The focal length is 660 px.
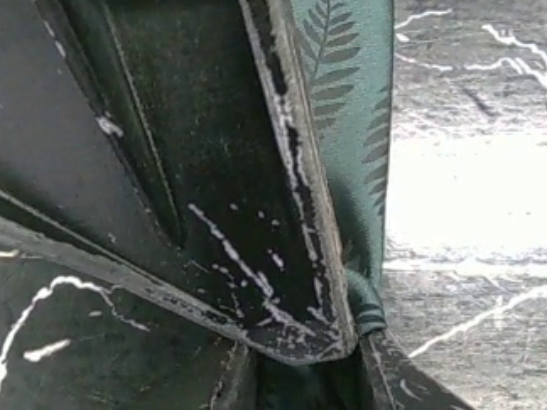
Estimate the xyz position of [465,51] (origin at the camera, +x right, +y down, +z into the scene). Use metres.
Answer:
(0.045, -0.036, 0.154)

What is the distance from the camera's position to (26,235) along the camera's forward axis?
9.9cm

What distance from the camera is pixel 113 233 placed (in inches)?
3.94

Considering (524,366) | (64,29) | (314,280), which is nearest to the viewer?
(64,29)

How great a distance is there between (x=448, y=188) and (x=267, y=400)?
65 millimetres

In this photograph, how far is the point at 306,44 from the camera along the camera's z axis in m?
0.16

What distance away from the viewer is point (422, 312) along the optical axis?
0.15 metres

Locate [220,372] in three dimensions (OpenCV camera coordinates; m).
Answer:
(-0.008, 0.026, 0.102)

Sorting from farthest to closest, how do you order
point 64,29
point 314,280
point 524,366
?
point 524,366 → point 314,280 → point 64,29

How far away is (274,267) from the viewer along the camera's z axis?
103 millimetres

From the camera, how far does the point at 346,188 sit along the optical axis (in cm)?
15.3

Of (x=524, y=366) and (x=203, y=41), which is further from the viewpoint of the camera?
(x=524, y=366)

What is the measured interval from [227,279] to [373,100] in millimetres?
69

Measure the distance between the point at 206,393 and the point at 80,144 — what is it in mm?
39

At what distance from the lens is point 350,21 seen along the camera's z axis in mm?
155

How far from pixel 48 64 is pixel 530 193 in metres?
0.11

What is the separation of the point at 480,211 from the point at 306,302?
64 mm

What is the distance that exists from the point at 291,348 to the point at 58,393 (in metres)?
0.07

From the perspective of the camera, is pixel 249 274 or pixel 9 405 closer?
pixel 249 274

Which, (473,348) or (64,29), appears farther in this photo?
(473,348)

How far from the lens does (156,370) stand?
0.506ft

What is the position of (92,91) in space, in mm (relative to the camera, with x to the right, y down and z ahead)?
(-23, -14, 85)

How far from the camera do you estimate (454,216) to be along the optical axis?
0.15 metres
